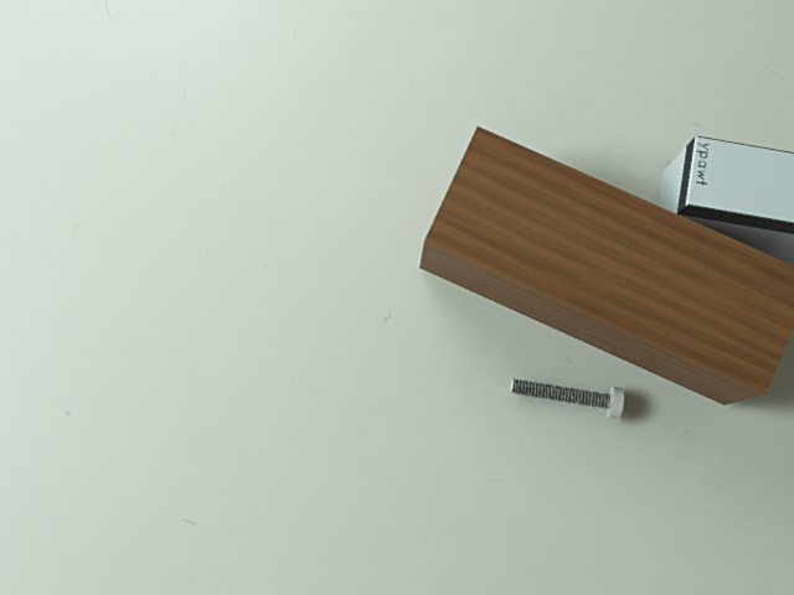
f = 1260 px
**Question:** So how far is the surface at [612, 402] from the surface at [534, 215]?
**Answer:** ~10 centimetres.

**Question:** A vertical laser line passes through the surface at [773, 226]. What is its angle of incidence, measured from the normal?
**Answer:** ~89°.

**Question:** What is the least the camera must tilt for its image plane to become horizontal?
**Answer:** ~9°.

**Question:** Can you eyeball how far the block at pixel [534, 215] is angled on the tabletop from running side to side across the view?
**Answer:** ~25°.

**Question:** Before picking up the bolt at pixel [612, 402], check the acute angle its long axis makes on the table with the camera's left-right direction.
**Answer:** ~9°.

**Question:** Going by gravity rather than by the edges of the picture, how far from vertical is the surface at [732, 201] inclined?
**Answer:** ~90°.

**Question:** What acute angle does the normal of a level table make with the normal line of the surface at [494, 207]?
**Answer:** ~0°.

